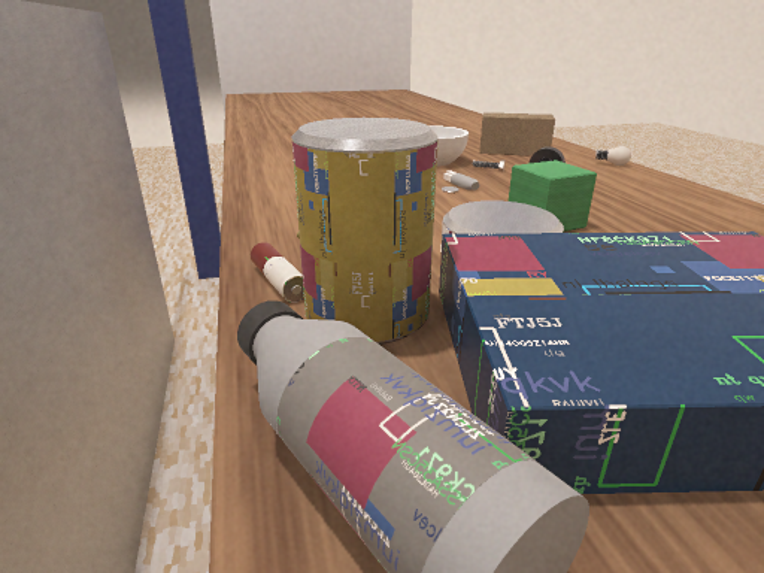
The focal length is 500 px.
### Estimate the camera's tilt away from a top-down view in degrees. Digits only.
63

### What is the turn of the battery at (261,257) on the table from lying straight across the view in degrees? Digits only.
59

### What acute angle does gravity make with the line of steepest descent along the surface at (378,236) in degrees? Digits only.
0

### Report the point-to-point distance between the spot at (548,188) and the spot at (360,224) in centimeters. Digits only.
22.5

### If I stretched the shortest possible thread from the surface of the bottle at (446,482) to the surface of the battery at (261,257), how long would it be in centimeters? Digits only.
6.4

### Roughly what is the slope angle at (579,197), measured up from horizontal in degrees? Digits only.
90

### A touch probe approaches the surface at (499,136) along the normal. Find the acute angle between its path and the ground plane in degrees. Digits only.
0

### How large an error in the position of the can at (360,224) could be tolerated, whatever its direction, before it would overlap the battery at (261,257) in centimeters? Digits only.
0.6

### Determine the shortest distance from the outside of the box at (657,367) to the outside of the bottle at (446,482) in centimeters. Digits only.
0.6

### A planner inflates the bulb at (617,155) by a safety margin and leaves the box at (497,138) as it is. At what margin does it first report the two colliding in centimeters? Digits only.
5.9

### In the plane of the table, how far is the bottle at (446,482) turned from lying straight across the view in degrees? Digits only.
53

